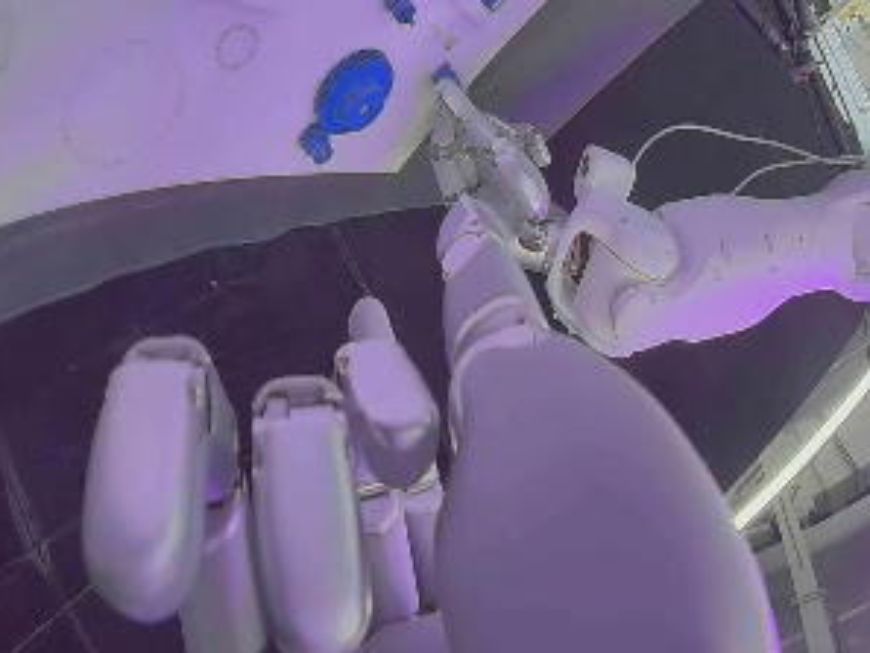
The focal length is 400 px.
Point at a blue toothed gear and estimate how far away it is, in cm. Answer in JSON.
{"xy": [355, 89], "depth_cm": 23.2}
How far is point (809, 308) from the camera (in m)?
1.09
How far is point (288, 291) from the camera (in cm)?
80.3
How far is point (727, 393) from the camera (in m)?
1.12
